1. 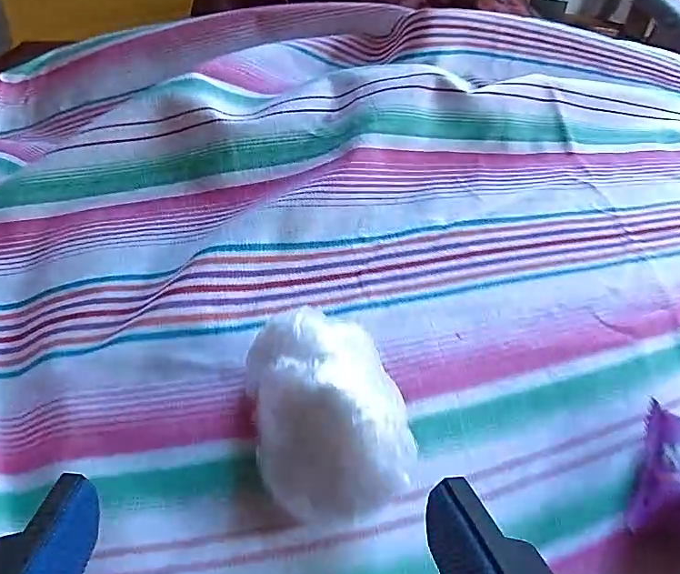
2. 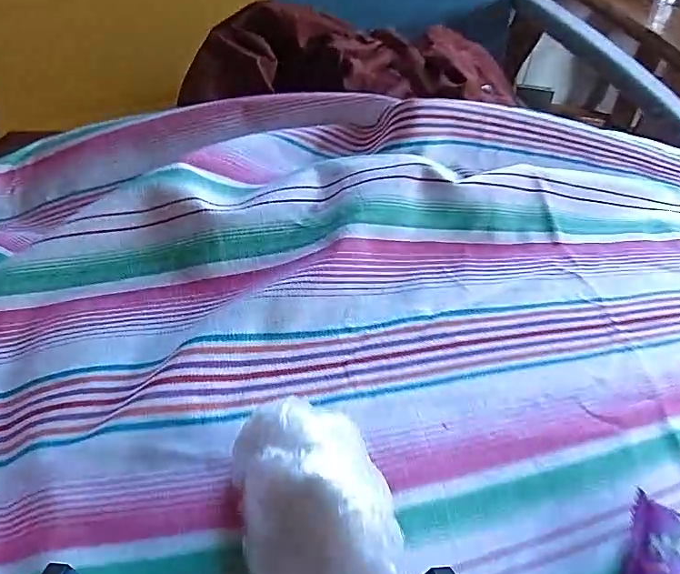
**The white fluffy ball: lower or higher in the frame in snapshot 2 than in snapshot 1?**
lower

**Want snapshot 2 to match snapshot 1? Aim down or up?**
down

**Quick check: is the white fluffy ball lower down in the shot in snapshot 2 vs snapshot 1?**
yes

